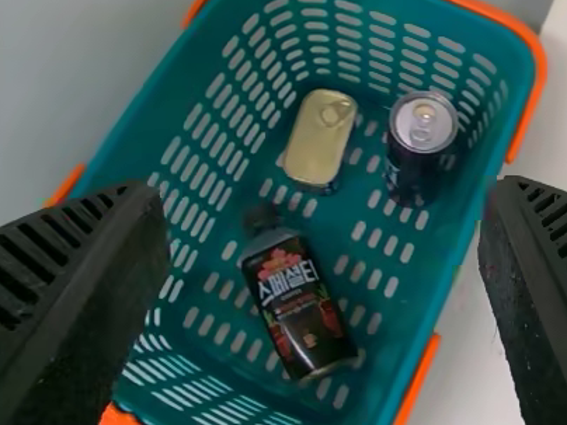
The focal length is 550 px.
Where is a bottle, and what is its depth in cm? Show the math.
Pixel: (295, 300)
Endpoints: (254, 209), (327, 373)
Apparent size = sqrt((327 - 254)^2 + (373 - 209)^2) = 180 px
Real size ≈ 16.1 cm
Distance = focal length * real size / apparent size = 550 * 16.1 / 180 = 49.2 cm
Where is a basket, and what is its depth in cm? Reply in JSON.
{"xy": [125, 132], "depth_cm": 39.0}
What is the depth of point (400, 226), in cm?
55.8
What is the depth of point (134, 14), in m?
0.554
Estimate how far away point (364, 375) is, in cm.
49.9
